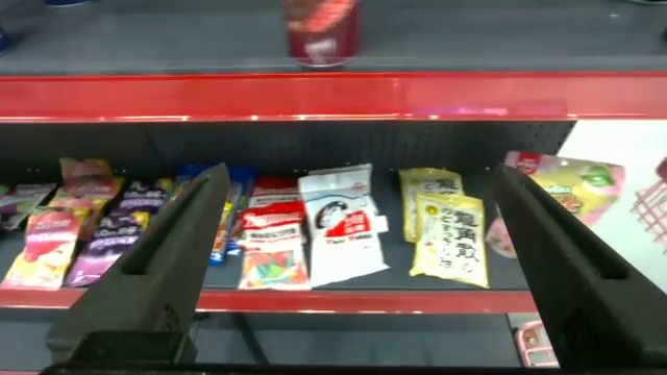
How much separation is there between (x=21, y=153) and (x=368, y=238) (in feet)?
2.666

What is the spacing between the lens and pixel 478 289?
59.9cm

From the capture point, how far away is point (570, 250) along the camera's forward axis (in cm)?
8.3

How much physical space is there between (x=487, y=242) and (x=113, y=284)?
681 millimetres

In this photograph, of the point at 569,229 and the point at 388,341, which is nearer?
the point at 569,229

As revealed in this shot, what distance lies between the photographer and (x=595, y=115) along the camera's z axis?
298mm

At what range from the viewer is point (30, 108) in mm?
308

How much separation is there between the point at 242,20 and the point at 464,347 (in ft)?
3.045

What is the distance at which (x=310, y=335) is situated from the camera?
940mm

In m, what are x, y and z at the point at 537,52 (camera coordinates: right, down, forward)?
(0.179, -0.121, 0.296)

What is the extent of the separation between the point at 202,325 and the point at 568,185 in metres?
0.936

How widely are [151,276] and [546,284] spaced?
0.321ft

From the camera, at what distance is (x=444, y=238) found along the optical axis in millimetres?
638

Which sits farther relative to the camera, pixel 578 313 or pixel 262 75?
pixel 262 75

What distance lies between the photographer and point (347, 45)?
0.283 m

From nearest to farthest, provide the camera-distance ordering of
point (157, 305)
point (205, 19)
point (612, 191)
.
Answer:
point (157, 305) < point (205, 19) < point (612, 191)

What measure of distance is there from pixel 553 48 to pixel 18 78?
0.476m

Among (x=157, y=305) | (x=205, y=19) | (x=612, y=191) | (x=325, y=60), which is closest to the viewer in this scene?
(x=157, y=305)

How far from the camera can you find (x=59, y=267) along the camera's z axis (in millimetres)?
643

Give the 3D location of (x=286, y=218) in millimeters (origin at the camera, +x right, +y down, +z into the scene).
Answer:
(-87, 53, 652)

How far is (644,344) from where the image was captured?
62 millimetres

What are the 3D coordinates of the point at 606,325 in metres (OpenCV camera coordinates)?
(0.055, 0.027, 0.068)

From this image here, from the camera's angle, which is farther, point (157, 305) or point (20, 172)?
point (20, 172)
